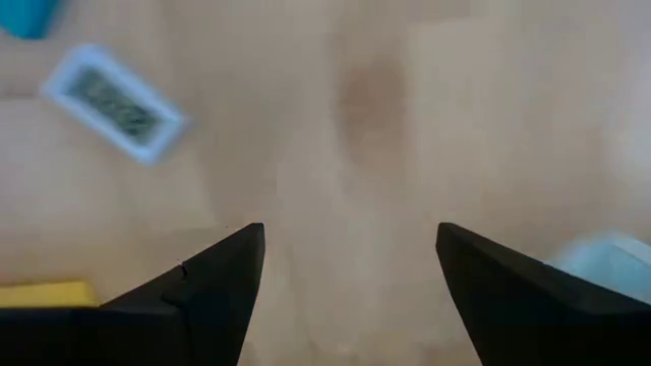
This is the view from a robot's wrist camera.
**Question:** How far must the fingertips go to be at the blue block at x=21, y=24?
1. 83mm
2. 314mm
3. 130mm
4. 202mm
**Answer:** 4

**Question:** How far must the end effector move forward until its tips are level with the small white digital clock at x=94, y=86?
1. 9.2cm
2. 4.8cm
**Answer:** 1

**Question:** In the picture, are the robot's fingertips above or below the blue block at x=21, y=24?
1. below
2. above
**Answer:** 1

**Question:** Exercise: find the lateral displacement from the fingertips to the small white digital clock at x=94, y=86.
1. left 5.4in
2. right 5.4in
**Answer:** 1

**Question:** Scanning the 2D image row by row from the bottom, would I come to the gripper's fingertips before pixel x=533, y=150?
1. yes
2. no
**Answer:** 1

